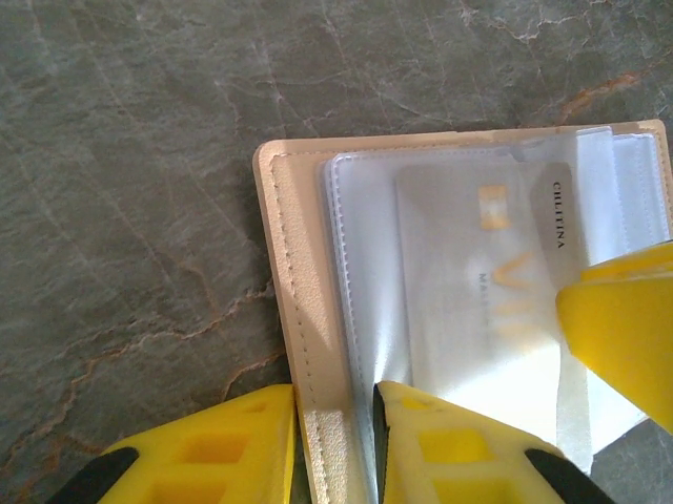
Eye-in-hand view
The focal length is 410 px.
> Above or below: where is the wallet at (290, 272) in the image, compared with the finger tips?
Above
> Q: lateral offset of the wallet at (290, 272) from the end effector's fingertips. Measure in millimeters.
Left 10 mm
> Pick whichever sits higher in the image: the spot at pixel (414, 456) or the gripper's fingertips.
The gripper's fingertips
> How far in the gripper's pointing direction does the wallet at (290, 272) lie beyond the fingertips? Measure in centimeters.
1 cm
